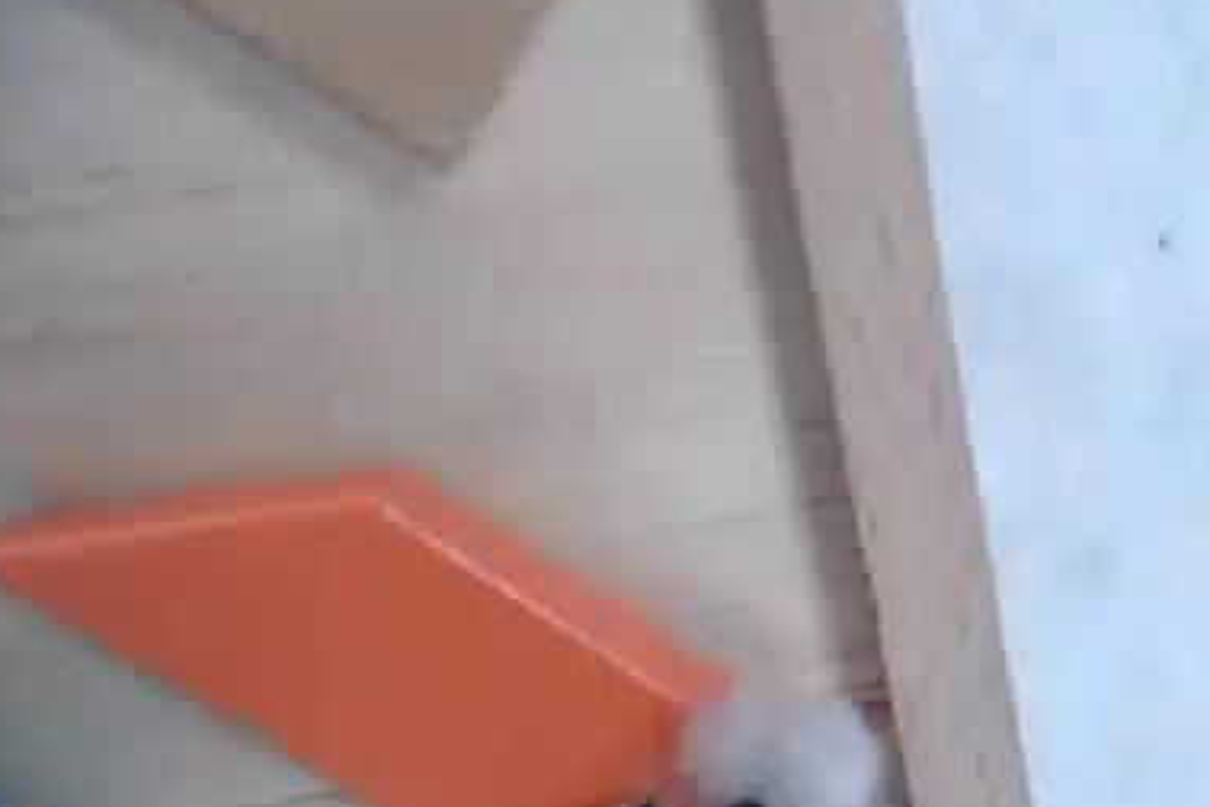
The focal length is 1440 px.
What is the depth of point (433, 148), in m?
0.110
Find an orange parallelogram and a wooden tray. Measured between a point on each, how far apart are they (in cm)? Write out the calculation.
Orange parallelogram: at (353, 616), depth ≈ 12.1 cm
Wooden tray: at (654, 328), depth ≈ 11.9 cm
Gap across the image ≈ 3.5 cm
Depth gap = 12.1 - 11.9 = 0.2 cm
Total distance = √(gap across the image² + depth gap²) = √(3.5² + 0.2²) = 3.5 cm
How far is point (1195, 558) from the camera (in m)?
0.128
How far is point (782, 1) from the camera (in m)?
0.106
